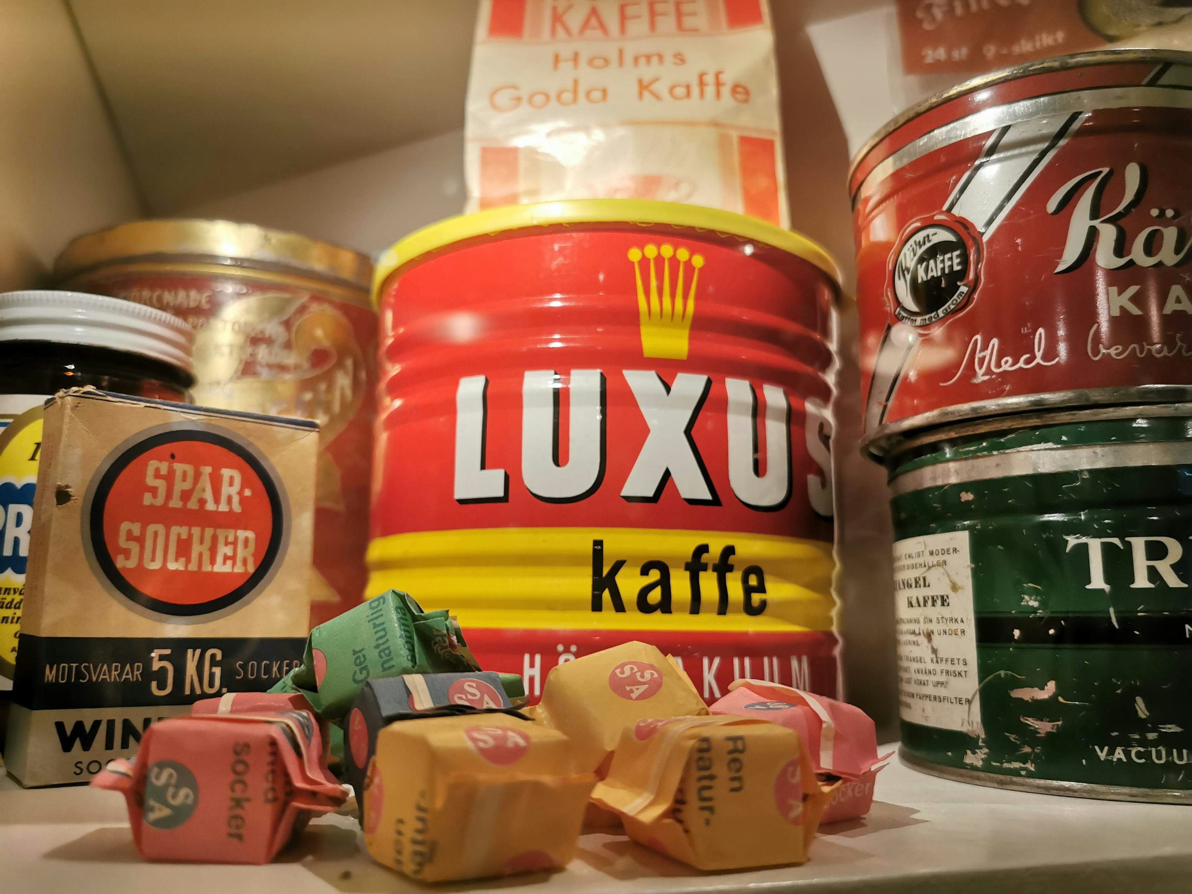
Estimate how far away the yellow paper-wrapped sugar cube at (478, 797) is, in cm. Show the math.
Edge pixels: (363, 787), (593, 787)
Actual span: about 3.4 cm
Span in the image = 593 - 363 = 230 px
Focal length: about 900 px
Depth = focal length * actual span / span in the image = 900 * 3.4 / 230 = 13.3 cm
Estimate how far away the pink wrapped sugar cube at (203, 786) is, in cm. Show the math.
Edge pixels: (93, 784), (330, 773)
Actual span: about 3.8 cm
Span in the image = sqrt((330 - 93)^2 + (784 - 773)^2) = 237 px
Depth = focal length * actual span / span in the image = 900 * 3.8 / 237 = 14.4 cm
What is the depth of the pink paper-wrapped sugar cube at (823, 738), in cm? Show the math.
Edge pixels: (737, 679), (868, 811)
Actual span: about 3.7 cm
Span in the image = sqrt((868 - 737)^2 + (811 - 679)^2) = 186 px
Depth = focal length * actual span / span in the image = 900 * 3.7 / 186 = 17.9 cm
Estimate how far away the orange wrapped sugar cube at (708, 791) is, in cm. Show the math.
Edge pixels: (590, 794), (826, 794)
Actual span: about 3.7 cm
Span in the image = 826 - 590 = 236 px
Depth = focal length * actual span / span in the image = 900 * 3.7 / 236 = 14.1 cm
